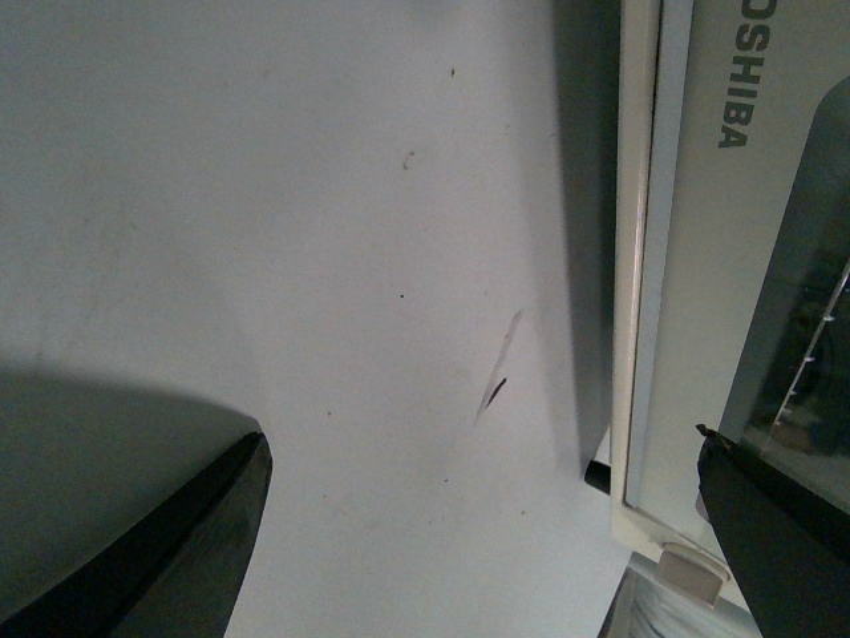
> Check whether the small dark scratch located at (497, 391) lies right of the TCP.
yes
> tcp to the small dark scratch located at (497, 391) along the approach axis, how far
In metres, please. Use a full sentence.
The axial distance from the jaws to the small dark scratch located at (497, 391) is 0.072 metres.
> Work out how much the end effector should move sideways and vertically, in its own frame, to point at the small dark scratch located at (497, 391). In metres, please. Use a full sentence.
Aligning the claw with the small dark scratch located at (497, 391) in the gripper's frame takes 0.017 metres to the right and 0.043 metres down.
